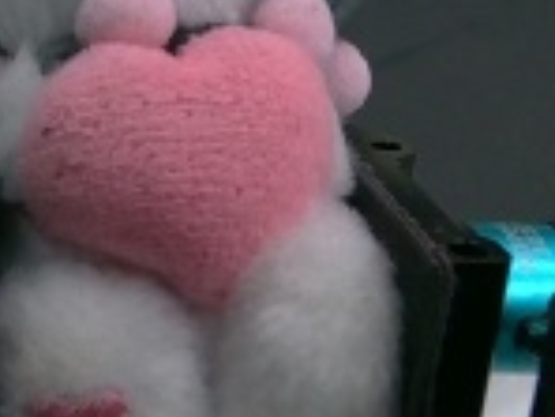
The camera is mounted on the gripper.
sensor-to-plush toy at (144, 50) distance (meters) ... 0.083
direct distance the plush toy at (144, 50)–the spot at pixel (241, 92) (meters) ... 0.011
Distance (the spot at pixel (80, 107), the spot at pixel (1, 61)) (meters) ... 0.021
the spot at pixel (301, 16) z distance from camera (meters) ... 0.093
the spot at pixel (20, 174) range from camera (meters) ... 0.082
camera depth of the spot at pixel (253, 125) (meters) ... 0.083
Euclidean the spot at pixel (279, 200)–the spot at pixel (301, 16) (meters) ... 0.022
